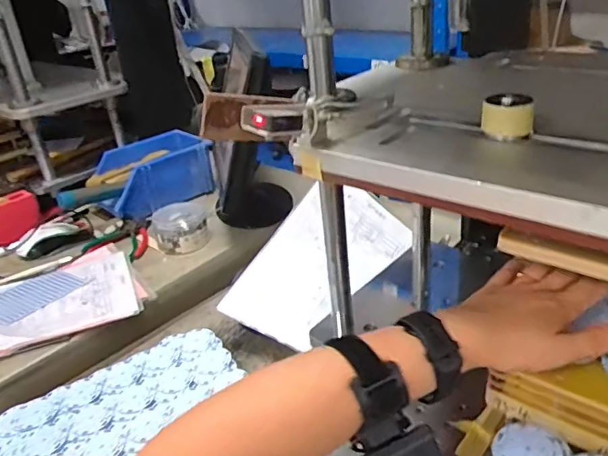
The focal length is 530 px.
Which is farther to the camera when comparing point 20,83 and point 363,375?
point 20,83

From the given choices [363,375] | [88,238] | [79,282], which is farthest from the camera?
[88,238]

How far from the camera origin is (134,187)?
1.087 metres

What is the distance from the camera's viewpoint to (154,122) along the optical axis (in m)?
1.379

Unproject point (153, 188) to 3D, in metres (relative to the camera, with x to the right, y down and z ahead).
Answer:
(-0.314, -0.083, 1.118)

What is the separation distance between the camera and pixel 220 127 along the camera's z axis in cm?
33.4

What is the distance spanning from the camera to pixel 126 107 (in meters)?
1.250

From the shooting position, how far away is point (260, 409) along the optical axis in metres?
0.324

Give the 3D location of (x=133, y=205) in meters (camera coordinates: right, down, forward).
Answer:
(-0.349, -0.046, 1.099)

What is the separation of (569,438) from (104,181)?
3.205 ft

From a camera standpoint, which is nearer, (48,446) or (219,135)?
(219,135)

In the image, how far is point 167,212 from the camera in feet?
3.371

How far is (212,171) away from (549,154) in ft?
3.069

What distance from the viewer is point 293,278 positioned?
2.436 feet

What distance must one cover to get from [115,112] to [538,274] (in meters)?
1.075

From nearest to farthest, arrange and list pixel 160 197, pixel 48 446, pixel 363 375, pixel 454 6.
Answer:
1. pixel 363 375
2. pixel 48 446
3. pixel 454 6
4. pixel 160 197

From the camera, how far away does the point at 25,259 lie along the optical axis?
3.296 ft

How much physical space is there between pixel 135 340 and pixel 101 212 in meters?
0.504

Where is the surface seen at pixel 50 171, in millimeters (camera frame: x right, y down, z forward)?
(-551, -124, 1169)

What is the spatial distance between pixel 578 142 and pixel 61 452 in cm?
56.6

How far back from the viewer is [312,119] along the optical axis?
387 millimetres

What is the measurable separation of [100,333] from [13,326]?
0.462 ft

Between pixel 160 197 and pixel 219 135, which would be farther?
pixel 160 197
